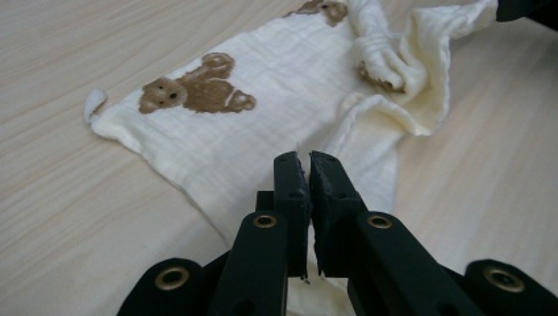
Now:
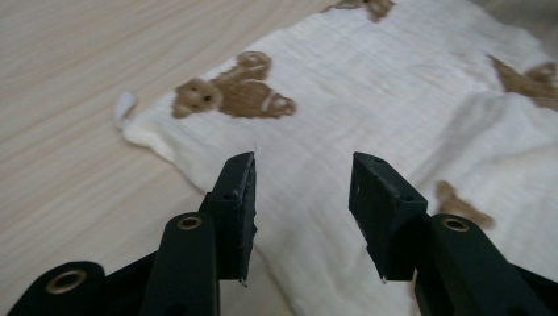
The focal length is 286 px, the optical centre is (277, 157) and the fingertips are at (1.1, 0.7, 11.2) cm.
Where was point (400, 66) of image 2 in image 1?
[351, 65]
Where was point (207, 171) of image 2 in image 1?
[170, 160]
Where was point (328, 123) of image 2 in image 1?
[284, 116]
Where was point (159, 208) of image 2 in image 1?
[125, 195]
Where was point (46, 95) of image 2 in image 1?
[18, 93]
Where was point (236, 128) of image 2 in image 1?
[199, 121]
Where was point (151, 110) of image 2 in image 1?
[118, 106]
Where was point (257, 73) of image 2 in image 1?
[220, 72]
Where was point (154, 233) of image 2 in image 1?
[119, 217]
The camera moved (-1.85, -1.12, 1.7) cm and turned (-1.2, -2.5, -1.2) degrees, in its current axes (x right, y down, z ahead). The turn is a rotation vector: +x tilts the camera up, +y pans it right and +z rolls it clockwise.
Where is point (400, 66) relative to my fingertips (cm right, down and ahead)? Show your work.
In image 1: (351, 65)
Lens distortion: small
With the camera's turn undone = (351, 65) rotated by (1.2, 2.5, 1.2) degrees = (367, 59)
Shift in x = 367 − 400 = -33 px
Pixels from centre = 367 − 277 = 90 px
Depth = (focal length × move right − pixels from centre × move ahead) ÷ shift = (286 × (-1.85) − 90 × 1.7) ÷ (-33) = (-529.1 − 153) ÷ (-33) = -682.1 ÷ (-33) = 20.7 cm
Right of the camera = (x − centre x) × depth ÷ focal length = (400 − 277) × 20.7 ÷ 286 = 8.9 cm
Down from the camera = (y − centre y) × depth ÷ focal length = (66 − 157) × 20.7 ÷ 286 = -6.6 cm
From the fingertips = (right, down, depth) − fingertips = (8.9, -6.6, 20.7) − (1.1, 0.7, 11.2) = (7.8, -7.3, 9.5) cm
Between the fingers? no
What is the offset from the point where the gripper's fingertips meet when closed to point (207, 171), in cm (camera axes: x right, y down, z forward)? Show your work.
In image 1: (170, 160)
Lens distortion: small
With the camera's turn undone = (170, 160) rotated by (1.2, 2.5, 1.2) degrees = (184, 152)
Shift in x = 184 − 207 = -23 px
Pixels from centre = 184 − 277 = -93 px
Depth = (focal length × move right − pixels from centre × move ahead) ÷ shift = (286 × (-1.85) − (-93) × 1.7) ÷ (-23) = (-529.1 − (-158.1)) ÷ (-23) = -371 ÷ (-23) = 16.1 cm
Right of the camera = (x − centre x) × depth ÷ focal length = (207 − 277) × 16.1 ÷ 286 = -3.9 cm
Down from the camera = (y − centre y) × depth ÷ focal length = (171 − 157) × 16.1 ÷ 286 = 0.8 cm
From the fingertips = (right, down, depth) − fingertips = (-3.9, 0.8, 16.1) − (1.1, 0.7, 11.2) = (-5.0, 0.1, 4.9) cm
Between the fingers? no
